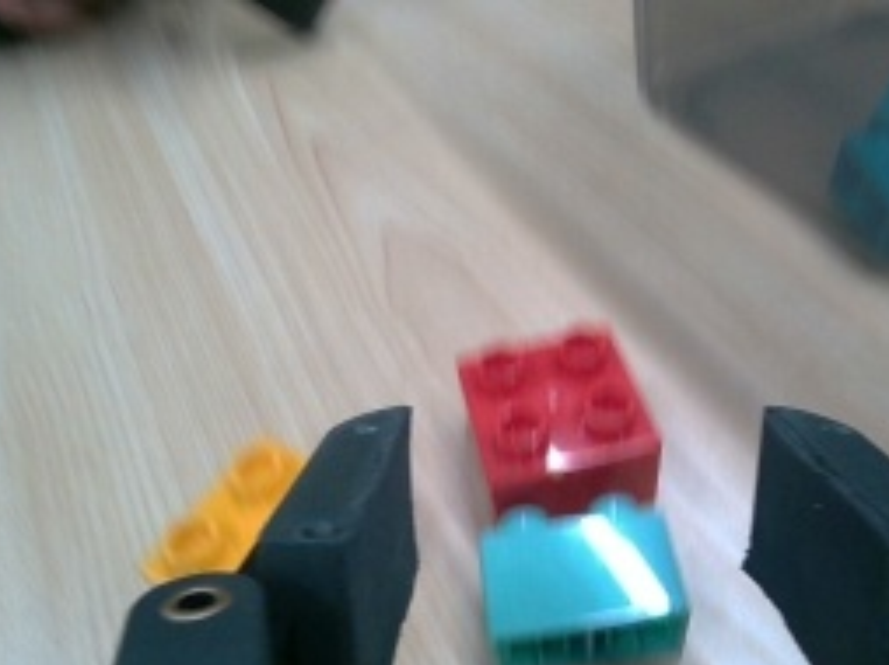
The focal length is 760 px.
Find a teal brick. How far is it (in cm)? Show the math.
Position in the image: (586, 586)
Opposite edges: (484, 596), (679, 572)
Size in the image = √((679 − 484)² + (596 − 572)²) = 196 px
Physical size ≈ 3.1 cm
Depth = focal length × physical size / size in the image = 760 × 3.1 / 196 = 12.0 cm
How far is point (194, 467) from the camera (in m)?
0.16
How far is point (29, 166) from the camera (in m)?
0.25
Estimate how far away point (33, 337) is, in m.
0.19
